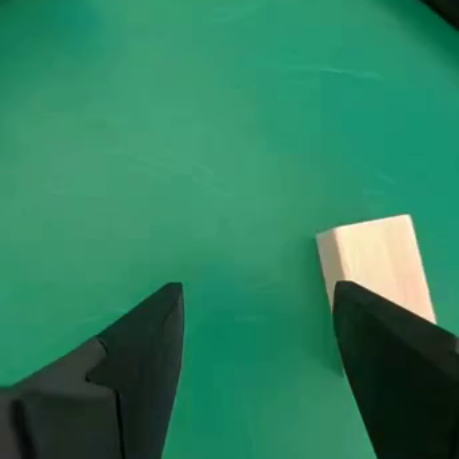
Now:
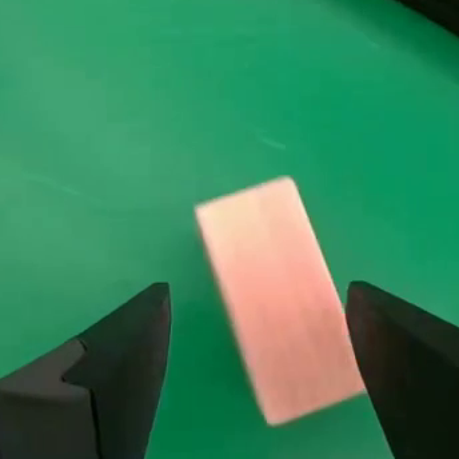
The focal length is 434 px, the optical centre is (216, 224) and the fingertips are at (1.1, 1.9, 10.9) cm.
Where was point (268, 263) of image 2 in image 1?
[383, 277]
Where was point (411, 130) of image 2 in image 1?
out of view
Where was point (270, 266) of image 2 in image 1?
[384, 279]
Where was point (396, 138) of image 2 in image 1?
out of view
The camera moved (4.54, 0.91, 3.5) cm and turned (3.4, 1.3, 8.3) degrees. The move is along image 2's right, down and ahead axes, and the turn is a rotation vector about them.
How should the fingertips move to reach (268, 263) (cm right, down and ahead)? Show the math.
In image 1: (383, 277)
Lens distortion: small
With the camera's turn undone = (383, 277) rotated by (-3.4, -1.3, -8.3) degrees = (381, 279)
Disparity in x = 381 - 268 = 113 px
Pixels from centre = 381 - 216 = 165 px
Depth = (focal length * move right - pixels from centre * move ahead) / disparity = (434 * 4.54 - 165 * 3.5) / 113 = (1970.36 - 577.5) / 113 = 1392.86 / 113 = 12.3 cm
Right of the camera = (x - centre x) * depth / focal length = (268 - 216) * 12.3 / 434 = 1.5 cm
Down from the camera = (y - centre y) * depth / focal length = (263 - 224) * 12.3 / 434 = 1.1 cm
Offset = (right, down, depth) - fingertips = (1.5, 1.1, 12.3) - (1.1, 1.9, 10.9) = (0.4, -0.8, 1.4) cm
Between the fingers? no
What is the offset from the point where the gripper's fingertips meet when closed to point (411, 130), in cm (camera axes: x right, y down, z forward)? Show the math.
In image 1: out of view, so can't triangulate
Estimated depth ~ 15.8 cm
Right of the camera = (x - centre x) * depth / focal length = (411 - 216) * 15.8 / 434 = 7.1 cm
Down from the camera = (y - centre y) * depth / focal length = (130 - 224) * 15.8 / 434 = -3.4 cm
Offset = (right, down, depth) - fingertips = (7.1, -3.4, 15.8) - (1.1, 1.9, 10.9) = (6.0, -5.3, 4.9) cm
Between the fingers? no
